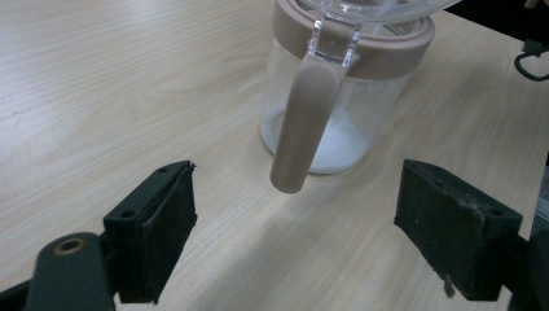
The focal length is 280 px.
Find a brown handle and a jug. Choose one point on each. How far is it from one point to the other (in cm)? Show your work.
Brown handle: at (319, 79), depth ≈ 10.2 cm
Jug: at (339, 69), depth ≈ 10.3 cm
Gap across the image ≈ 0.9 cm
Depth gap = 10.3 − 10.2 = 0.1 cm
Straight-line distance = √(gap across the image² + depth gap²) = √(0.9² + 0.1²) = 0.9 cm
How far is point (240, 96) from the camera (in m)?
0.23
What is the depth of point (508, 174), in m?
0.21
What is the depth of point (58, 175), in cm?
15.7
